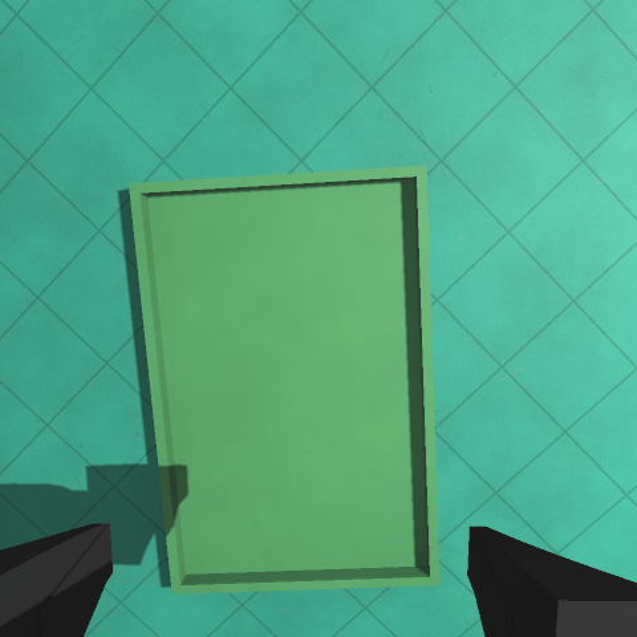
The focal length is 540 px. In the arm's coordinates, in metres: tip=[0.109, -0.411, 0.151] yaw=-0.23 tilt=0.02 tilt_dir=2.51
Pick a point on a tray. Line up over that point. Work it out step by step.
Tray: at (292, 378)
Spot straight below the gripper: (320, 390)
Offset right in the image ≈ -0.013 m
Offset up in the image ≈ 0.005 m
Image right, in the arm's axes = (cos(yaw), sin(yaw)) = (cos(-0.23), sin(-0.23)) = (0.974, -0.228)
Image up, in the arm's axes = (-sin(yaw), cos(yaw)) = (0.228, 0.974)
Move = offset right × image right + offset up × image up = -0.013 × (0.974, -0.228) + 0.005 × (0.228, 0.974) = (-0.012, 0.008) m
Goal = tip + move = (0.109, -0.411) + (-0.012, 0.008) = (0.097, -0.403) m
Distance to move = √((-0.012)² + 0.008²) = 0.014 m
Already lined up (within 0.02 m)? 0.014 < 0.02, so yes
